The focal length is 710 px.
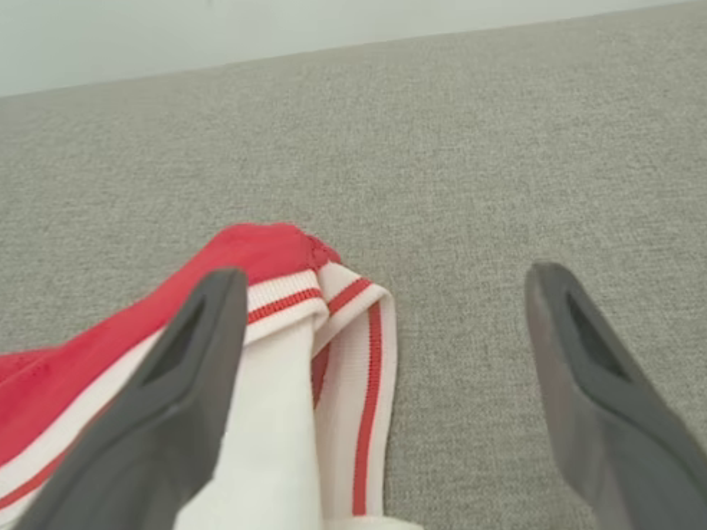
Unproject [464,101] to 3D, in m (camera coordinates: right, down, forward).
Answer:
(0.051, -0.075, 0.318)

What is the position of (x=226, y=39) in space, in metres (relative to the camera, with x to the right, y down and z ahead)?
(-0.103, -0.187, 0.593)

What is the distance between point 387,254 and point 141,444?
0.536 feet

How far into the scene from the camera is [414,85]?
0.345m

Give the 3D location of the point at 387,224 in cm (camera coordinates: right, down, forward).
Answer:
(1.2, -1.4, 25.0)

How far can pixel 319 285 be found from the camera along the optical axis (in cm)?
18.3

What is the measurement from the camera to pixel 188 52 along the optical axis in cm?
60.1

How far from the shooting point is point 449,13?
0.565 metres

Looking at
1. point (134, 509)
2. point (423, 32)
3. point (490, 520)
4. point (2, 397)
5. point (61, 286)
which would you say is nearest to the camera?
point (134, 509)

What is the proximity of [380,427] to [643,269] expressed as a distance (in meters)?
0.097

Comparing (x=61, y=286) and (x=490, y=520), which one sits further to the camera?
(x=61, y=286)

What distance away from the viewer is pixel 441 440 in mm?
180

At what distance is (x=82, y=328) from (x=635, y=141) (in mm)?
211

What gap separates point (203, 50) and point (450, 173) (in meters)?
0.393

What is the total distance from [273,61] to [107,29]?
24.7 cm

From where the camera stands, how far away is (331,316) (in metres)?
0.185

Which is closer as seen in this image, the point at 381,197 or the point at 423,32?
the point at 381,197

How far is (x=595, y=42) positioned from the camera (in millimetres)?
360

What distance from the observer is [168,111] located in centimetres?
36.4

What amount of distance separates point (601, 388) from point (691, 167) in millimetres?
200

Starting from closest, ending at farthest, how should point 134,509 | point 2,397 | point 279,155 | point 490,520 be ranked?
1. point 134,509
2. point 490,520
3. point 2,397
4. point 279,155

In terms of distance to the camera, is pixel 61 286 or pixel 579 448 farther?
pixel 61 286

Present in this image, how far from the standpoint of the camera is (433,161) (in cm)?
27.9
